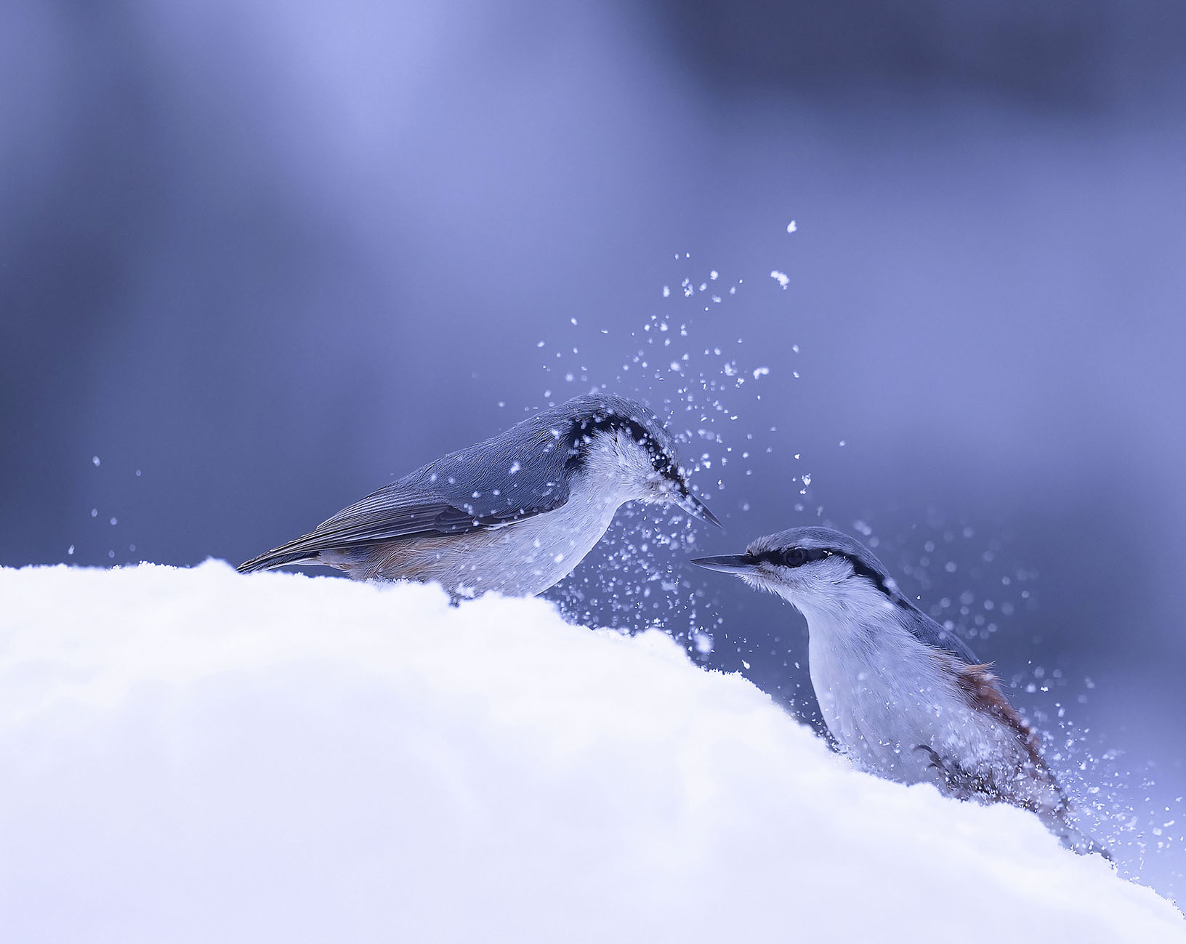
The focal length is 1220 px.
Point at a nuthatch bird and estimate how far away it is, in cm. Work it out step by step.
Pixel: (506, 504)
Endpoints: (238, 568), (673, 450)
Span in pixels = √((673 − 238)² + (568 − 450)²) = 451 px
Physical span ≈ 12.0 cm
Distance from the camera = focal length × physical span / span in pixels = 1220 × 12.0 / 451 = 32.5 cm
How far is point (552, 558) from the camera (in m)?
0.314
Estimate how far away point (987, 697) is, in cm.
27.7
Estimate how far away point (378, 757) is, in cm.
19.4
